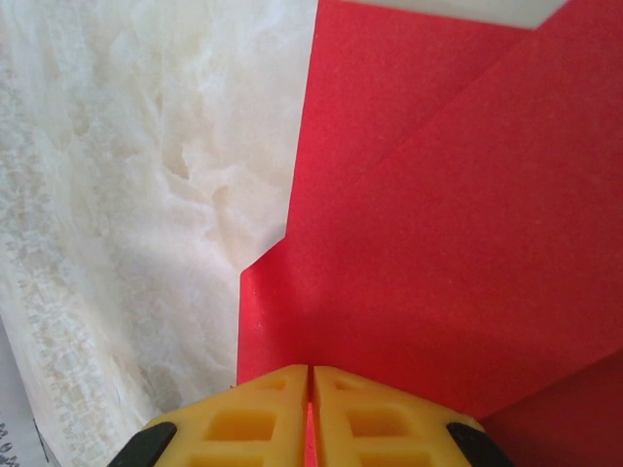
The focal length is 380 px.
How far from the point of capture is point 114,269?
16.6 centimetres

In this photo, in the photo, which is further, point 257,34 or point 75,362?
point 75,362

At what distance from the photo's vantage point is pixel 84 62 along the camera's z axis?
0.13 meters

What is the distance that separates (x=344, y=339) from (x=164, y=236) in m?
0.07

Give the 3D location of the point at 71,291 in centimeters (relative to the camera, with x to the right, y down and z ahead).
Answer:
(-14.2, 3.2, 22.5)

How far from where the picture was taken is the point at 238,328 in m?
0.11

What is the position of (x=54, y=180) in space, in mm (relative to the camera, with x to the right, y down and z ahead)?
(-131, -29, 192)

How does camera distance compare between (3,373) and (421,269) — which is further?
(3,373)

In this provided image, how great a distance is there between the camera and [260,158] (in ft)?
0.28

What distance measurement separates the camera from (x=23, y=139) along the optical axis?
21.1cm

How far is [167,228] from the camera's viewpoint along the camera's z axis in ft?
0.41

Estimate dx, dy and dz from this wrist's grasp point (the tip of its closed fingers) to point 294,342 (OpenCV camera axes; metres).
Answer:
(-0.005, -0.010, 0.000)

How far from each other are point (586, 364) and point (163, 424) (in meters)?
0.07

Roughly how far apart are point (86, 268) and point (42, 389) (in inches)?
12.50

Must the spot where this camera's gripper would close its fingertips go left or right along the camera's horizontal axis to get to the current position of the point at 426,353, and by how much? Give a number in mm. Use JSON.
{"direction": "right", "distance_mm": 20}

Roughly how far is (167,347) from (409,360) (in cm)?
10.8

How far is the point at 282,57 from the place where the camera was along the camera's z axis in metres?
0.07

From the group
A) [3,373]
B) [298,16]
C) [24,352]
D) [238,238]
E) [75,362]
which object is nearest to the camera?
[298,16]

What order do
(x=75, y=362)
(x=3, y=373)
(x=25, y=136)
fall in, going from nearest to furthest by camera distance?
(x=25, y=136)
(x=75, y=362)
(x=3, y=373)

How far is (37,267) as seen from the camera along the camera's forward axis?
0.27 meters

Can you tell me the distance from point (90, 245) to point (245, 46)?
14.3cm

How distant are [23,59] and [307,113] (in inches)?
7.01

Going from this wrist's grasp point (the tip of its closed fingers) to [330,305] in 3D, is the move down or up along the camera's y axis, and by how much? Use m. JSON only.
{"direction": "up", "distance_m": 0.021}

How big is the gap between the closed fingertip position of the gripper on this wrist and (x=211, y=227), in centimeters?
4.9

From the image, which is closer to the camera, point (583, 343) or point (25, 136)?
point (583, 343)

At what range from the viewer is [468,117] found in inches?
2.16

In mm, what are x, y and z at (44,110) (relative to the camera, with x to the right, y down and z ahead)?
(-124, -59, 175)
